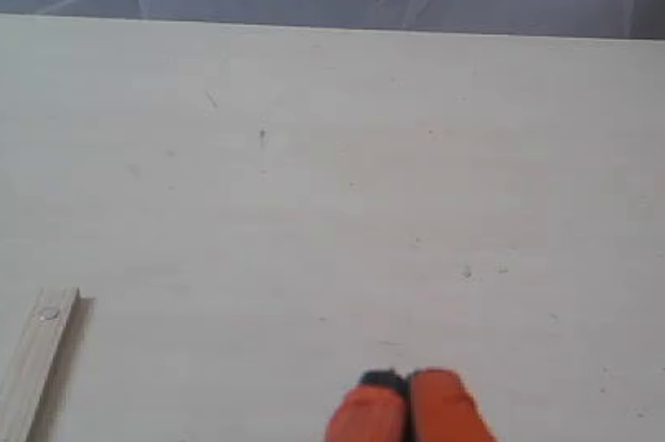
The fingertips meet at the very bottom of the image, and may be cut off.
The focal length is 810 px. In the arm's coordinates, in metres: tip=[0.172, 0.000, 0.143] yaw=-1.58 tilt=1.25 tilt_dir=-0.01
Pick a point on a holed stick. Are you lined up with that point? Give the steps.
Holed stick: pixel (22, 393)
Where the gripper would land, going straight down: below the picture
Gap right in the picture ≈ -0.157 m
Gap up in the picture ≈ 0.148 m
Picture right, in the arm's axes = (cos(yaw), sin(yaw)) = (cos(-1.58), sin(-1.58)) = (-0.009, -1.000)
Picture up, in the arm's axes = (-sin(yaw), cos(yaw)) = (1.000, -0.009)
Move = gap right × picture right + gap up × picture up = -0.157 × (-0.009, -1.000) + 0.148 × (1.000, -0.009) = (0.149, 0.156) m
Target = tip + move = (0.172, 0.000) + (0.149, 0.156) = (0.321, 0.156) m
Distance to move = √(0.149² + 0.156²) = 0.216 m
Lined up (within 0.02 m)? 0.216 ≥ 0.02, so no
